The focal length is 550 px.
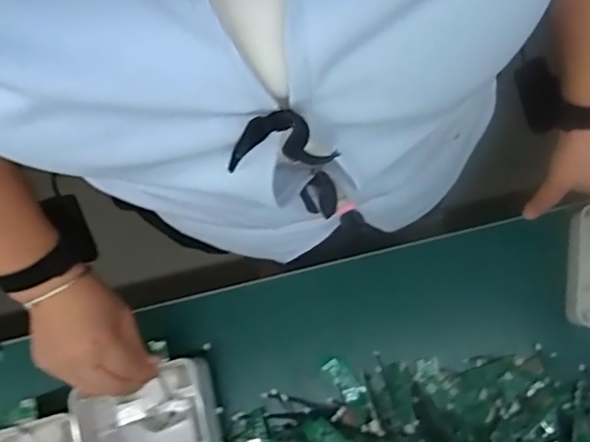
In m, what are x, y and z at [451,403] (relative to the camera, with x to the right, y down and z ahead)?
(0.156, 0.180, 0.531)

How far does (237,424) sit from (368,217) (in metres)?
0.297

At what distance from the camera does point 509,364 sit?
544 millimetres

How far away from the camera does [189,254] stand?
1.108 metres

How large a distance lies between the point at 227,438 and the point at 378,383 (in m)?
0.164

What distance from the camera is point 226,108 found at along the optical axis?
0.227 meters

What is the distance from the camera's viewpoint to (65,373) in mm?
523

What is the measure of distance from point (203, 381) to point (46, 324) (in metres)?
0.152

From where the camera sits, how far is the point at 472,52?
0.235m

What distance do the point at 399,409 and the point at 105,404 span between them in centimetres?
29.6

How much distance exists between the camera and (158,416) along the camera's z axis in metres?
0.580

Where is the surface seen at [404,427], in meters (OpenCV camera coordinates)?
(0.109, 0.202, 0.534)

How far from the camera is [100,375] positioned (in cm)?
51.6

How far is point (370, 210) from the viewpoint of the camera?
1.326ft

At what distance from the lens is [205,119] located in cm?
23.3

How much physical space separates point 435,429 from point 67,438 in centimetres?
37.2

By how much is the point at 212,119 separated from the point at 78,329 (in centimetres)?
34.2

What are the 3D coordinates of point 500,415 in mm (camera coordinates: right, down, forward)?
(208, 195, 533)
